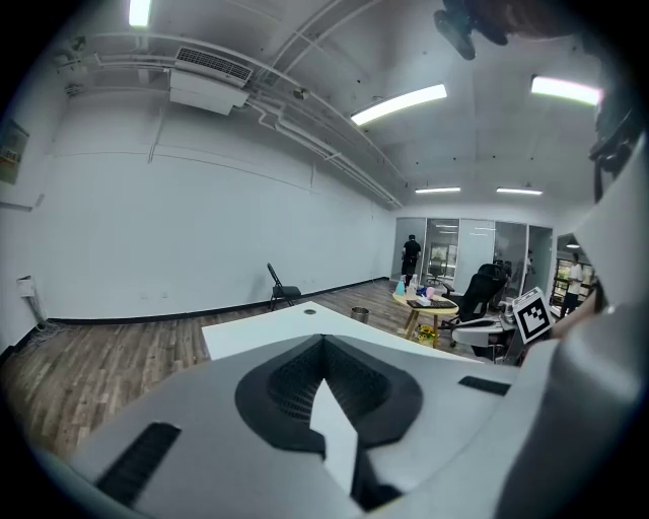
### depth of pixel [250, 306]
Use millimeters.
2387 millimeters

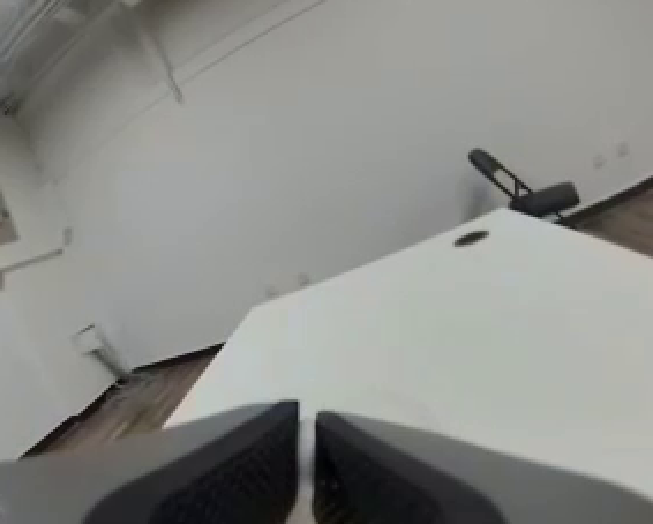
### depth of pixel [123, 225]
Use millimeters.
2855 millimeters

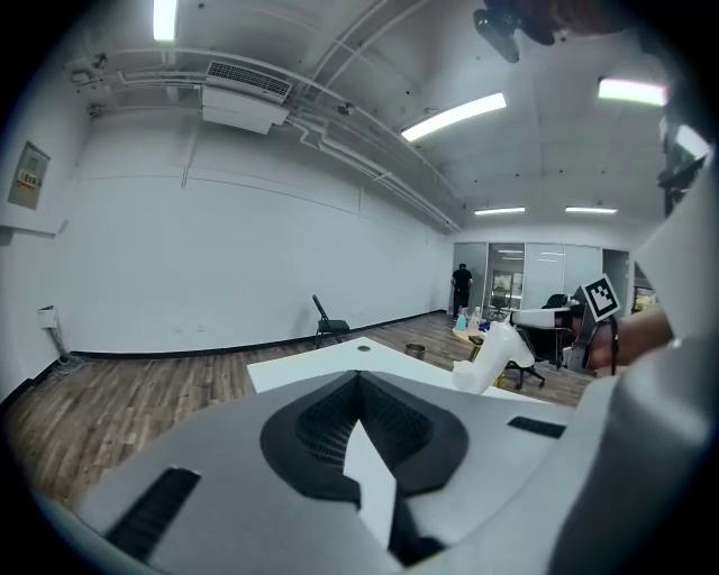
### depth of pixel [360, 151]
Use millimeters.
2526 millimeters

